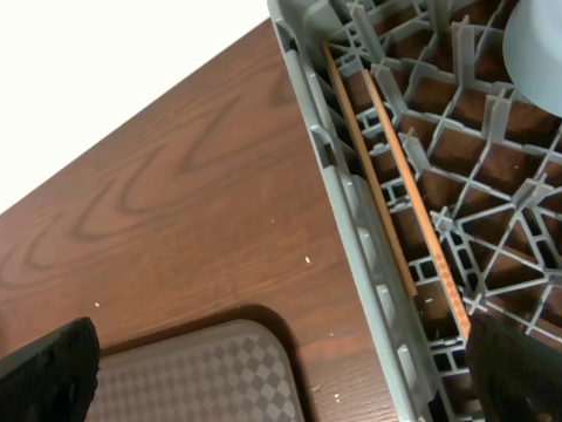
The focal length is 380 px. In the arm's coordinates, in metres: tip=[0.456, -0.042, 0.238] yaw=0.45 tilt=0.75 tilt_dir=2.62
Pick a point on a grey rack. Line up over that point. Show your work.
Grey rack: at (362, 39)
Going straight down, the gripper lands at: (405, 302)
Error right in the image: about -0.020 m
Error up in the image: about 0.201 m
Image right, in the arm's axes = (cos(yaw), sin(yaw)) = (cos(0.45), sin(0.45)) = (0.900, 0.435)
Image up, in the arm's axes = (-sin(yaw), cos(yaw)) = (-0.435, 0.900)
Move = error right * image right + error up * image up = -0.020 * (0.900, 0.435) + 0.201 * (-0.435, 0.900) = (-0.105, 0.172) m
Goal = tip + move = (0.456, -0.042) + (-0.105, 0.172) = (0.351, 0.130) m
Length of the move = sqrt((-0.105)^2 + 0.172^2) = 0.202 m
Already lined up (within 0.02 m)? 0.202 >= 0.02, so no
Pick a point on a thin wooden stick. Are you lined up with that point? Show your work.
Thin wooden stick: at (349, 113)
Going straight down, the gripper lands at: (405, 302)
Error right in the image: about -0.043 m
Error up in the image: about 0.159 m
Image right, in the arm's axes = (cos(yaw), sin(yaw)) = (cos(0.45), sin(0.45)) = (0.900, 0.435)
Image up, in the arm's axes = (-sin(yaw), cos(yaw)) = (-0.435, 0.900)
Move = error right * image right + error up * image up = -0.043 * (0.900, 0.435) + 0.159 * (-0.435, 0.900) = (-0.108, 0.124) m
Goal = tip + move = (0.456, -0.042) + (-0.108, 0.124) = (0.348, 0.082) m
Length of the move = sqrt((-0.108)^2 + 0.124^2) = 0.164 m
Lined up (within 0.02 m)? 0.164 >= 0.02, so no
